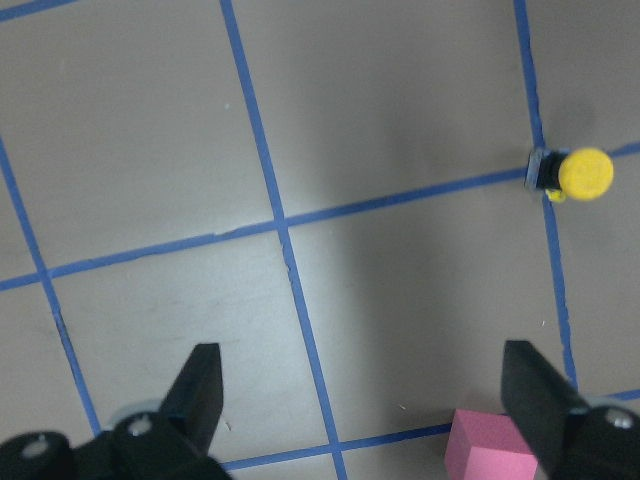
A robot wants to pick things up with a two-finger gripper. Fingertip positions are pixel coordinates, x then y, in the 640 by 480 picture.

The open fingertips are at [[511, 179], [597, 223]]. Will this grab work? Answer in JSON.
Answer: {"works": false, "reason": "slips"}

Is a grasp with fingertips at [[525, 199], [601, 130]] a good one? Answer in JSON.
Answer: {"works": true}

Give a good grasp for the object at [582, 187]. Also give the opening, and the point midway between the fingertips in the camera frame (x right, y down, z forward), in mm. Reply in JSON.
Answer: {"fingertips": [[560, 208], [576, 135]], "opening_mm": 57, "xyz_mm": [187, -51, 364]}

